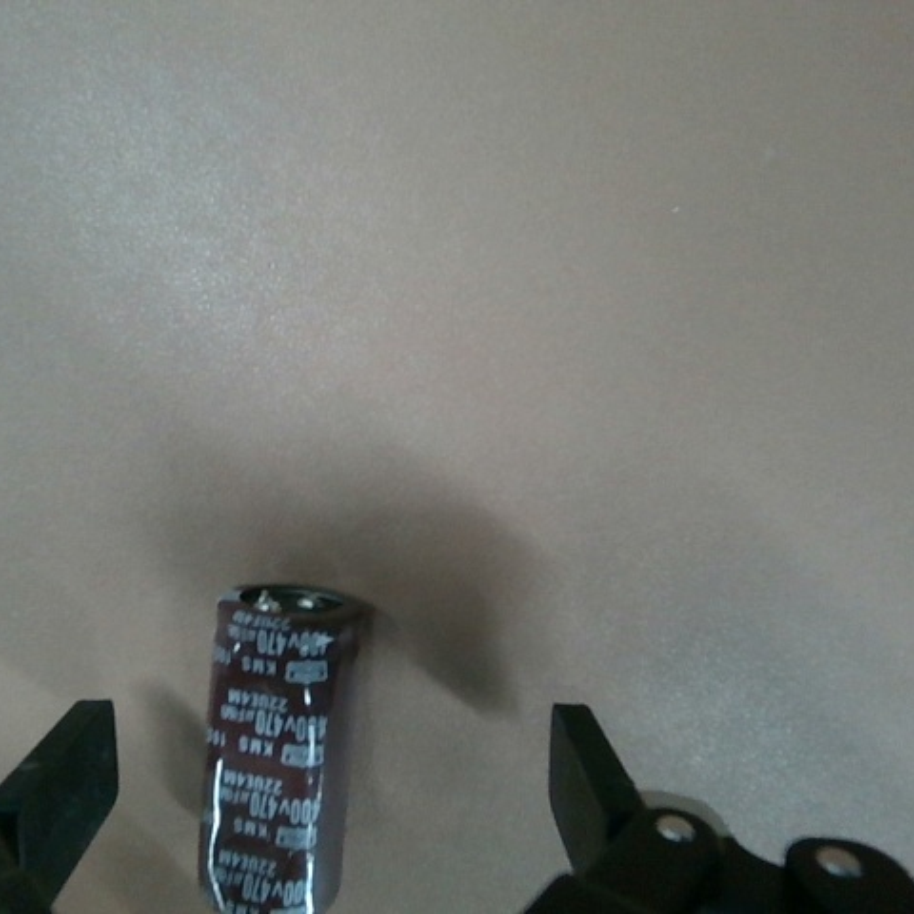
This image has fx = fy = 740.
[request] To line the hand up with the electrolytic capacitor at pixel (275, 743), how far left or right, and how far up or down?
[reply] left by 10 mm / up by 11 mm
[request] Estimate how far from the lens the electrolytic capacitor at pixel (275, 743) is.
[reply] 141 mm
